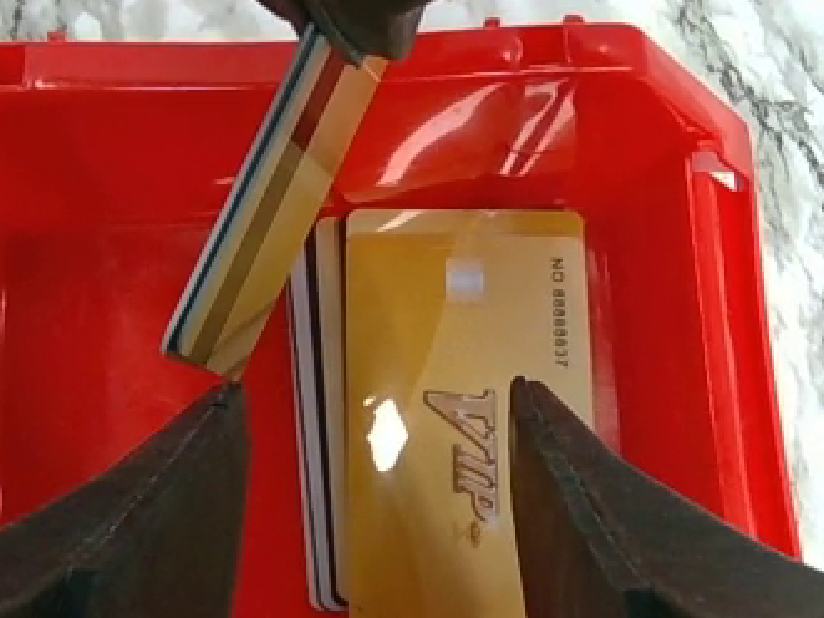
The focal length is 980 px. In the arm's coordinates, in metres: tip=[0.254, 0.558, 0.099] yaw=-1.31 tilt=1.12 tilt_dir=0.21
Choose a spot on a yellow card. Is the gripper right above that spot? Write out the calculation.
Yellow card: pixel (464, 297)
Spot straight below the gripper: (359, 443)
Offset right in the picture ~ 0.023 m
Offset up in the picture ~ 0.032 m
Picture right, in the arm's axes = (cos(yaw), sin(yaw)) = (cos(-1.31), sin(-1.31)) = (0.258, -0.966)
Picture up, in the arm's axes = (-sin(yaw), cos(yaw)) = (0.966, 0.258)
Move = offset right * picture right + offset up * picture up = 0.023 * (0.258, -0.966) + 0.032 * (0.966, 0.258) = (0.037, -0.014) m
New position = tip + move = (0.254, 0.558) + (0.037, -0.014) = (0.291, 0.544) m
Length of the move = sqrt(0.037**2 + (-0.014)**2) = 0.040 m
Lined up (within 0.02 m)? 0.040 >= 0.02, so no
